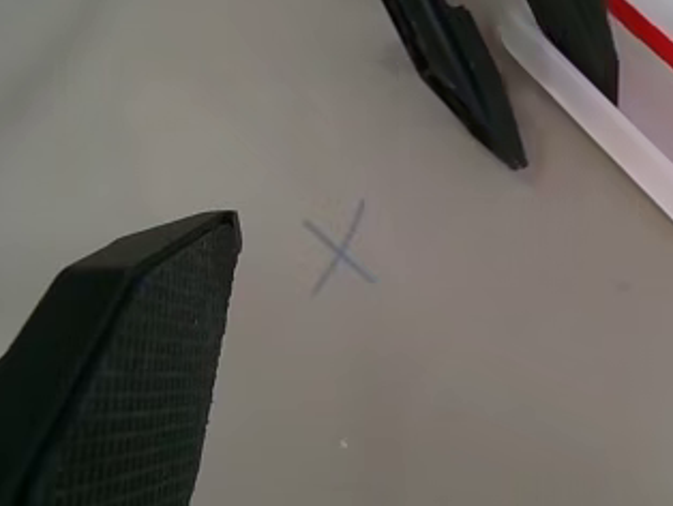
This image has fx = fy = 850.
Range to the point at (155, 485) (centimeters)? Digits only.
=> 8.0
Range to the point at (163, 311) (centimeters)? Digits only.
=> 8.3
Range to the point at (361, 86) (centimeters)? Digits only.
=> 27.8
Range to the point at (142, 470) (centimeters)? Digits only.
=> 7.8
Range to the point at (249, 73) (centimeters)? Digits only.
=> 28.5
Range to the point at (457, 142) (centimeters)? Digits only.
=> 26.4
